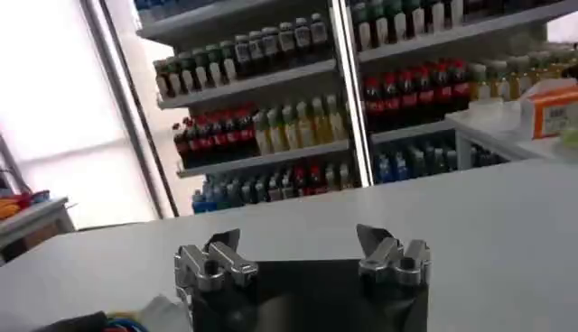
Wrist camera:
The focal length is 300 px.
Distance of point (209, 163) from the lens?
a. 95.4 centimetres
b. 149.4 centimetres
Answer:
b.
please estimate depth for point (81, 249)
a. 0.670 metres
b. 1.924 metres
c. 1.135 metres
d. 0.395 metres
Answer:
a.
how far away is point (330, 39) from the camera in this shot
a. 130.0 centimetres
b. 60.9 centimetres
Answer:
a.
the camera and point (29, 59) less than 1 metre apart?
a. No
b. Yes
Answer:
a.
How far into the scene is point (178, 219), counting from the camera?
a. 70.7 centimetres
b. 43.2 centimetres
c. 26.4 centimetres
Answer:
a.
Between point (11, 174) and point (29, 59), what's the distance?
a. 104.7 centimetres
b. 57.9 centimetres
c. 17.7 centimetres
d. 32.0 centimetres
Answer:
a.
